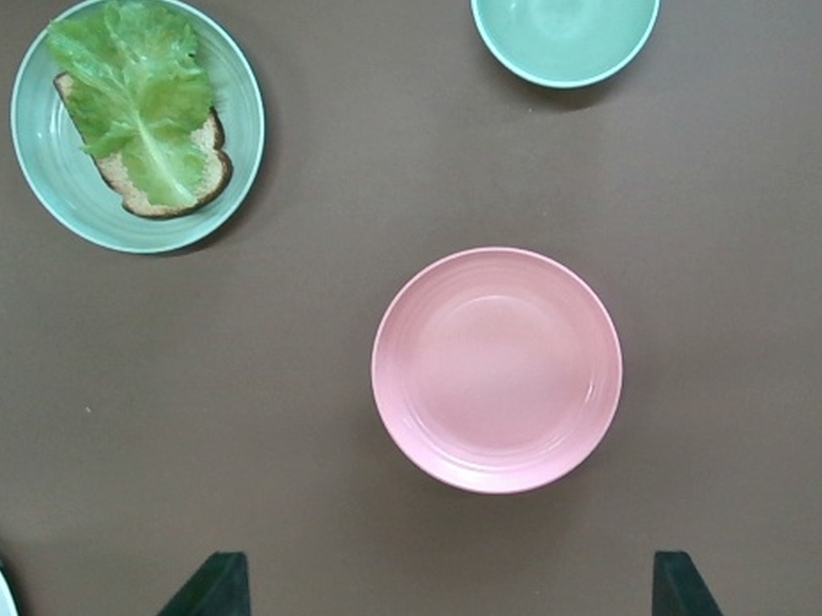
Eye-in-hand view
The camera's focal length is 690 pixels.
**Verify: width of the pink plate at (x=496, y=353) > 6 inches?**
yep

